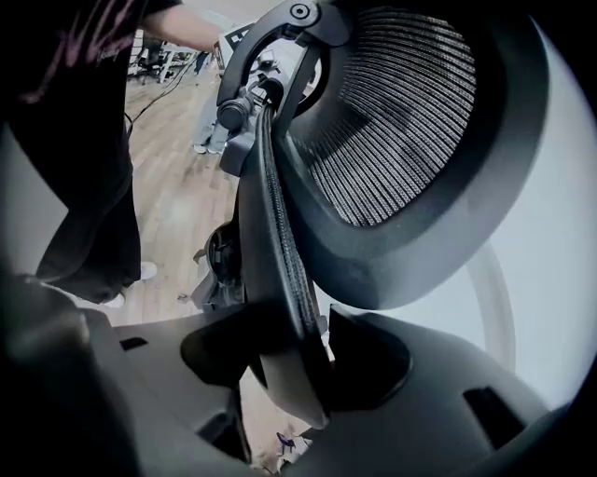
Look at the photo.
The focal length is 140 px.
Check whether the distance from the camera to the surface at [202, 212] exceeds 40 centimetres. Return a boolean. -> True
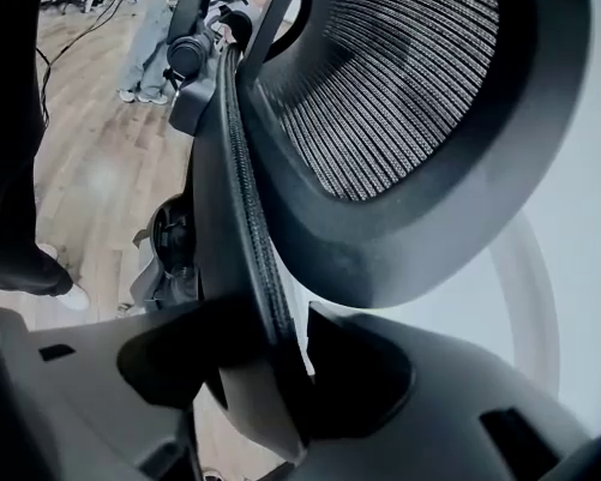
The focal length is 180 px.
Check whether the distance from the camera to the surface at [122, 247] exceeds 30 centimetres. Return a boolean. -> True
